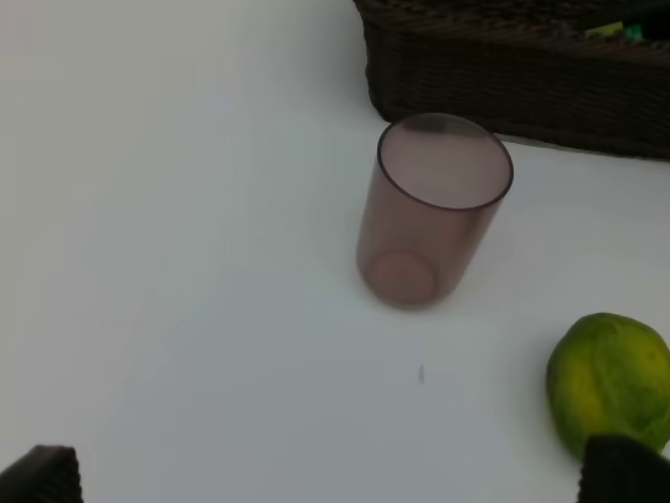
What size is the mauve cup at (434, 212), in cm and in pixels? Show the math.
True span ≈ 10.7 cm
Edges: (415, 307), (454, 117)
Apparent span = √((454 − 415)² + (307 − 117)²) = 194 px
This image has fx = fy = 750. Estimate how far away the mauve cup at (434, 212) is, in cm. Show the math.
Distance from the camera = focal length × true span / apparent span = 750 × 10.7 / 194 = 41.4 cm
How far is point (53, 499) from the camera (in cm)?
10.8
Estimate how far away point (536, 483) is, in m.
0.380
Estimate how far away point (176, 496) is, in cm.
35.8
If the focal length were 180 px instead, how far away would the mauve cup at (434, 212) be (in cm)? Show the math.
Distance from the camera = focal length × true span / apparent span = 180 × 10.7 / 194 = 9.9 cm
